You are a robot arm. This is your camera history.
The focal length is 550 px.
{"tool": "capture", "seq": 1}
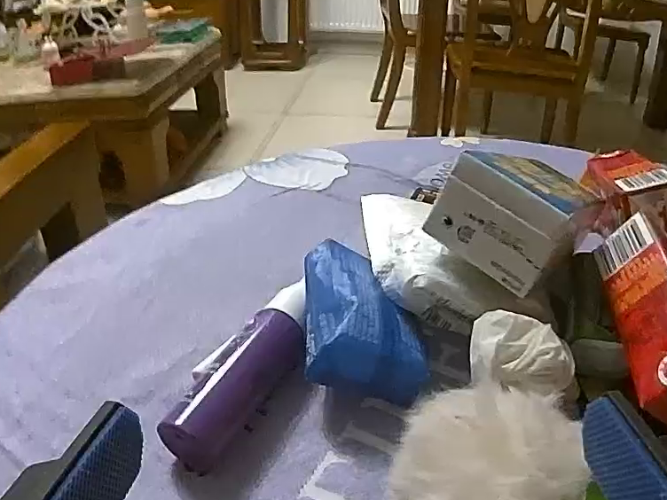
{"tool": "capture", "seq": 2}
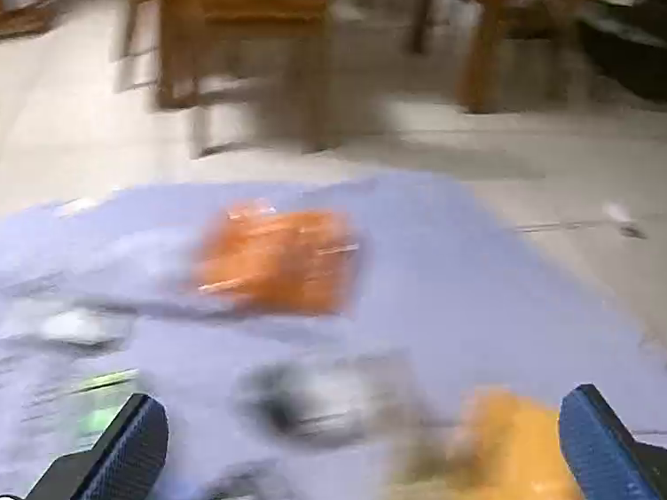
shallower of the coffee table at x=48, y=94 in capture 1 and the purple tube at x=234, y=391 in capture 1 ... The purple tube
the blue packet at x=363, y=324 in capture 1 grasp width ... 4.4 cm
